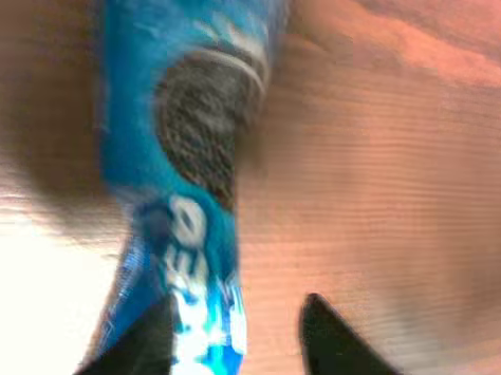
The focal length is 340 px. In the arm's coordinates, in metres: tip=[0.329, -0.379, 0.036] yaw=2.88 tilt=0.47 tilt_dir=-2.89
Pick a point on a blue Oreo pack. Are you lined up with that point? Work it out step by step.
Blue Oreo pack: at (188, 48)
Where the gripper would land: (233, 311)
Error right in the image ≈ -0.013 m
Error up in the image ≈ 0.067 m
Image right, in the arm's axes = (cos(yaw), sin(yaw)) = (cos(2.88), sin(2.88)) = (-0.966, 0.259)
Image up, in the arm's axes = (-sin(yaw), cos(yaw)) = (-0.259, -0.966)
Move = error right × image right + error up × image up = -0.013 × (-0.966, 0.259) + 0.067 × (-0.259, -0.966) = (-0.005, -0.068) m
Goal = tip + move = (0.329, -0.379) + (-0.005, -0.068) = (0.324, -0.447) m
Distance to move = √((-0.005)² + (-0.068)²) = 0.068 m
Lined up (within 0.02 m)? 0.068 ≥ 0.02, so no
